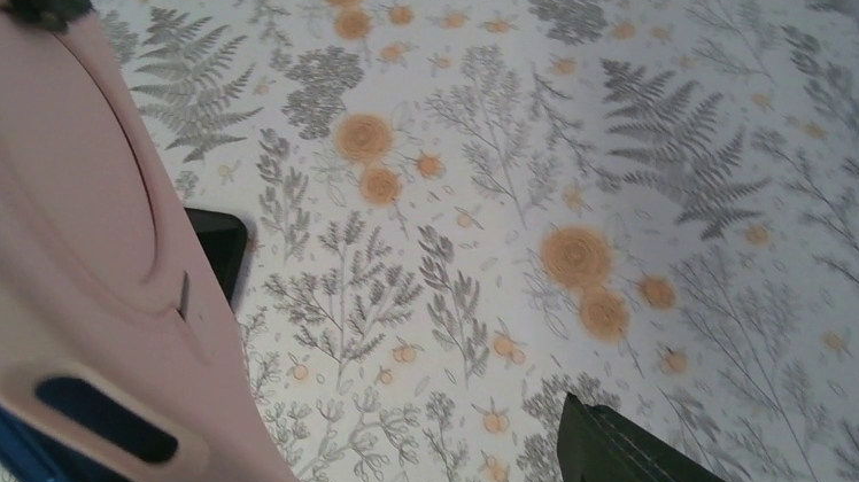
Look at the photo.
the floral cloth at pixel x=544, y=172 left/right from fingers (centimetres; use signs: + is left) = -9.6
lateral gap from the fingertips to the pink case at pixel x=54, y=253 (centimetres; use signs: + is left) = 4.3
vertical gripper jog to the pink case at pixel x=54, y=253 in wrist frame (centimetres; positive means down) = -4.7
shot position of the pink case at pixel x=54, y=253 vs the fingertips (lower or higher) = higher
